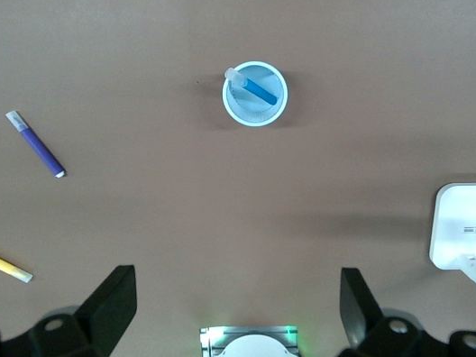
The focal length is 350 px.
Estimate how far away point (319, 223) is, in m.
0.642
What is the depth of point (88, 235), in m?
0.647
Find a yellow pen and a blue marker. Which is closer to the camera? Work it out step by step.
Yellow pen: at (13, 273), depth ~ 65.8 cm
Blue marker: at (26, 132), depth ~ 58.7 cm
Depths: 58.7 < 65.8
Closer: blue marker
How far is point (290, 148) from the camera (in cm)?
60.5
